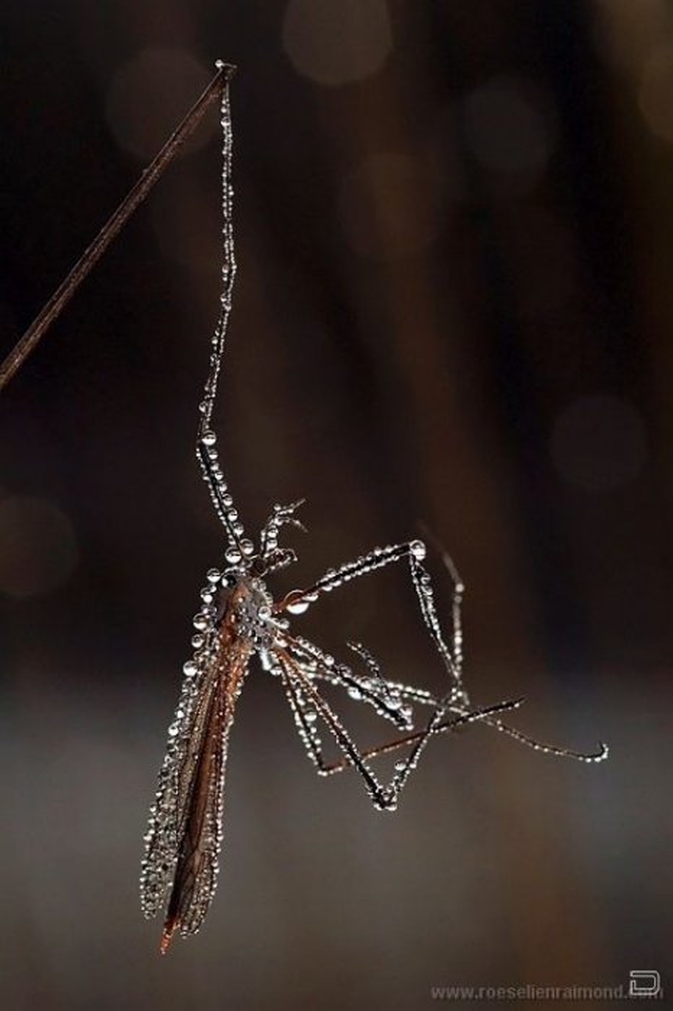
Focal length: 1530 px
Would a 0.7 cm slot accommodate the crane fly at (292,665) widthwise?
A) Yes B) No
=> B)
